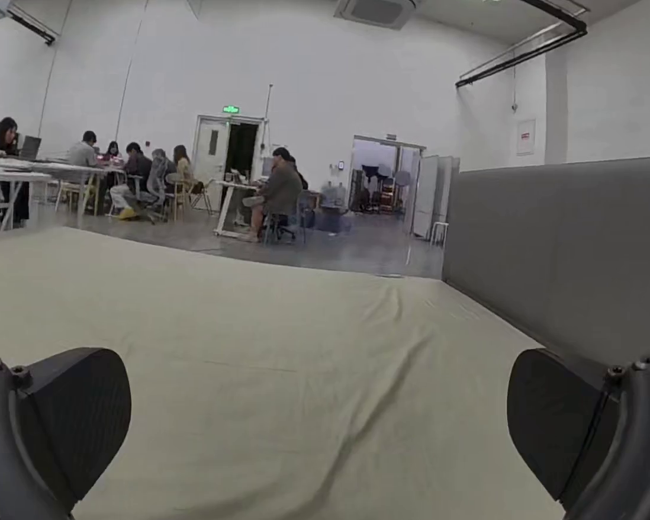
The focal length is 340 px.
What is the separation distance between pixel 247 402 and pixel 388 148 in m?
8.019

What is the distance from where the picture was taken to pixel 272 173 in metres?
4.172

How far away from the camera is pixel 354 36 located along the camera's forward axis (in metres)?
6.486

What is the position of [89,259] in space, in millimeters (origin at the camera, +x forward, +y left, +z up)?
(1023, 841, -39)

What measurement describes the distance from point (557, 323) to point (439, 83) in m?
7.896

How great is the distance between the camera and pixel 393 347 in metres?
0.801

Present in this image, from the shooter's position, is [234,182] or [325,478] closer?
[325,478]

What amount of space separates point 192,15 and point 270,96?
2839 millimetres

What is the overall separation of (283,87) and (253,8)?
212.5cm

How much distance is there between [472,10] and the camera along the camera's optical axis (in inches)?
221.92

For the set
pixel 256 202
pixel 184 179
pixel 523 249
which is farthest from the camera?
pixel 184 179

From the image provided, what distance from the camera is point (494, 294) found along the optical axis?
1.085m

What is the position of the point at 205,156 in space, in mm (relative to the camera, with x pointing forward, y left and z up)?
(6769, 2618, 2191)

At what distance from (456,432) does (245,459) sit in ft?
1.070

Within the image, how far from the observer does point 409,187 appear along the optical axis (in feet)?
25.446

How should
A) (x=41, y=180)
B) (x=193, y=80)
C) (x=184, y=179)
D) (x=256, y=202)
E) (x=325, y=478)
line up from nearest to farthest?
(x=325, y=478), (x=41, y=180), (x=256, y=202), (x=184, y=179), (x=193, y=80)

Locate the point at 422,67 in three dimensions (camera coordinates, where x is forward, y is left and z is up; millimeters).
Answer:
(6850, -2398, 4461)

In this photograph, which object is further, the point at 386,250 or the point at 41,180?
the point at 386,250

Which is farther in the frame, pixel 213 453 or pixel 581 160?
pixel 581 160

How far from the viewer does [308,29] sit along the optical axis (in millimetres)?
6320

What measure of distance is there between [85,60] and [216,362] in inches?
351.14

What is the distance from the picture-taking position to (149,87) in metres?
6.173

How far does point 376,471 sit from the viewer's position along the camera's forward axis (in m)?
0.409
